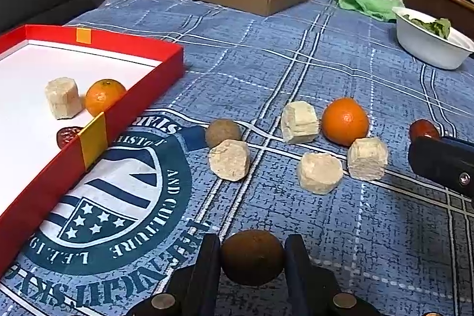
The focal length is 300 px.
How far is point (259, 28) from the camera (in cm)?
36.2
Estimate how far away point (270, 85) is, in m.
0.27
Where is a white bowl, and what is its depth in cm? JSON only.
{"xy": [448, 53], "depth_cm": 32.5}
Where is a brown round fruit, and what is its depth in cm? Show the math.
Position in the image: (250, 256)
Opposite edges: (252, 229), (252, 286)
Span in pixels = 286 - 229 = 57 px
Physical span ≈ 2.2 cm
Distance = focal length · physical span / span in pixels = 300 · 2.2 / 57 = 11.6 cm
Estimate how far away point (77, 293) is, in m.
0.12
